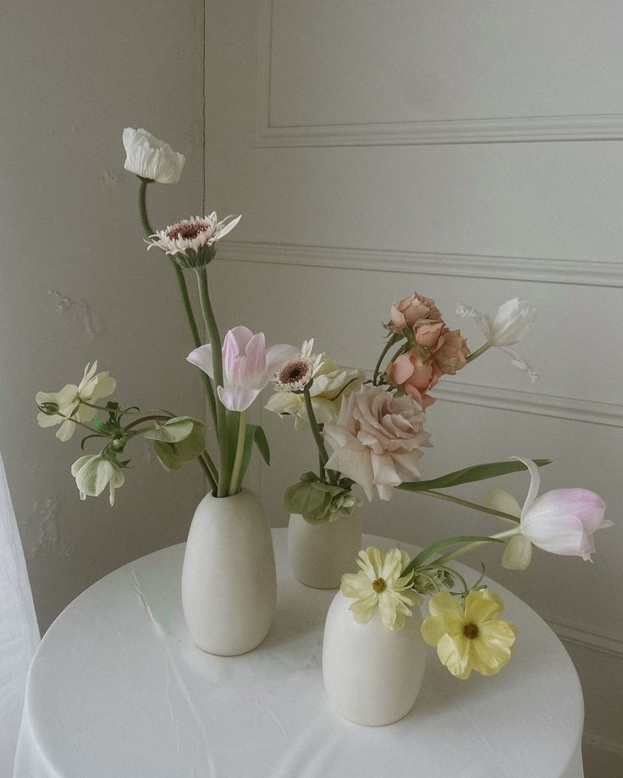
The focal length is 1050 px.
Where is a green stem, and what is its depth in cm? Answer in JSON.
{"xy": [181, 291], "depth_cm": 101.0}
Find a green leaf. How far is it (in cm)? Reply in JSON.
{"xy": [471, 474], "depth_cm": 104.0}
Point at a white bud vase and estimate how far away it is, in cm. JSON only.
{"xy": [229, 575], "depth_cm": 105.9}
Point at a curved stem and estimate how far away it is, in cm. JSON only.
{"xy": [217, 379], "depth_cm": 99.9}
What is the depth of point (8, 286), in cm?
134.4
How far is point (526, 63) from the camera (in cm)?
133.8
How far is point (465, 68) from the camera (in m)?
1.380
